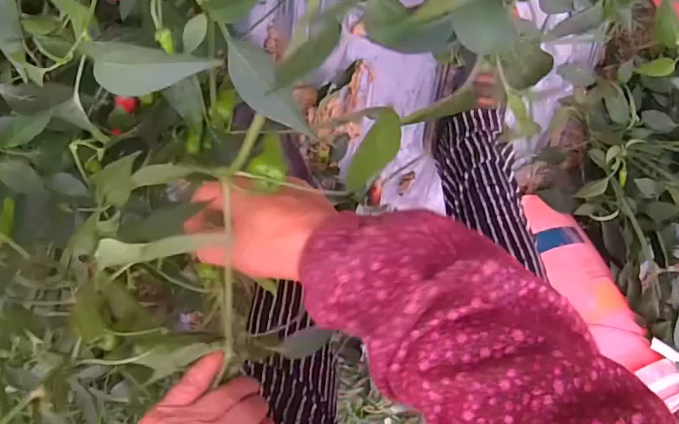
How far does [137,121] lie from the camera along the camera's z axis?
15.66 inches

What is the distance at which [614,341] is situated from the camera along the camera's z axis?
0.583m

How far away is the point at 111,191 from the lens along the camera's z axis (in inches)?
13.81

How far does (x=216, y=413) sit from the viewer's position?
302 mm

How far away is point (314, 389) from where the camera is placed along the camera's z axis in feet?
1.567

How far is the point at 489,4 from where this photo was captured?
0.595ft

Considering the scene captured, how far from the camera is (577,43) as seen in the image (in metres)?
0.612

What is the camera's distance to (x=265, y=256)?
0.318m
